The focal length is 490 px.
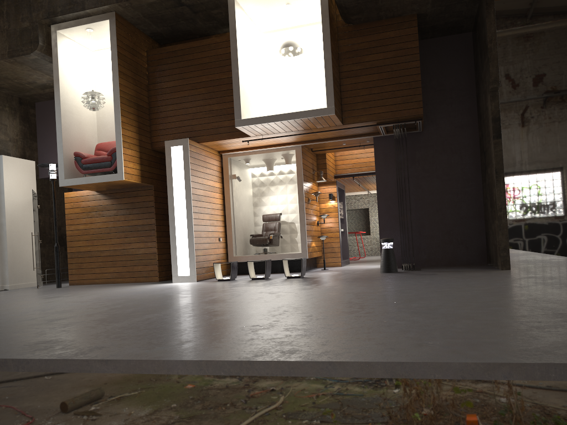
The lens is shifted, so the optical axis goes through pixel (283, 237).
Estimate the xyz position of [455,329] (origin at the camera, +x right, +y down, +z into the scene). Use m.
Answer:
(1.23, 0.66, 3.52)

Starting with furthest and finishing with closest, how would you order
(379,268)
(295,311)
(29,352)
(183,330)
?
1. (379,268)
2. (295,311)
3. (183,330)
4. (29,352)

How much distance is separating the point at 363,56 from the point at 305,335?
25.6 feet

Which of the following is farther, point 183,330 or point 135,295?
point 135,295

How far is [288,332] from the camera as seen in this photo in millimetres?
3789

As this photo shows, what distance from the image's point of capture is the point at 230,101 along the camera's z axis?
35.3ft

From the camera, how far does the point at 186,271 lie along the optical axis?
10.5m

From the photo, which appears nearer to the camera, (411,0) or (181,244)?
(411,0)

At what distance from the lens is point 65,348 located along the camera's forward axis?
3698 millimetres

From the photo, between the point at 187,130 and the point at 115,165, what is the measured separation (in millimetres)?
1778

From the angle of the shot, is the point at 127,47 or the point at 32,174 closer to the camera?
the point at 127,47

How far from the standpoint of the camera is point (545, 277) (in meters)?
6.93

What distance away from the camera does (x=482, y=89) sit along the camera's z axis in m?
9.71

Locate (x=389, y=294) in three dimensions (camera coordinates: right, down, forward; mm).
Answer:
(1301, 701, 6016)

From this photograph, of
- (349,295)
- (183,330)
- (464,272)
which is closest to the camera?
(183,330)

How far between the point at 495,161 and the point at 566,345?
6541 mm

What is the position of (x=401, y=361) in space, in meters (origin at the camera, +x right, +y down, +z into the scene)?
(0.65, 0.69, 2.71)

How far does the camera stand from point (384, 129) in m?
10.4

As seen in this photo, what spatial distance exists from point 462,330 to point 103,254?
9.87 metres

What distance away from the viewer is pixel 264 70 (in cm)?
1135

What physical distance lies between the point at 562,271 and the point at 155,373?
6.97 metres

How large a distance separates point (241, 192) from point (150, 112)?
9.94 ft

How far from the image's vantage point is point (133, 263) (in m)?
11.4
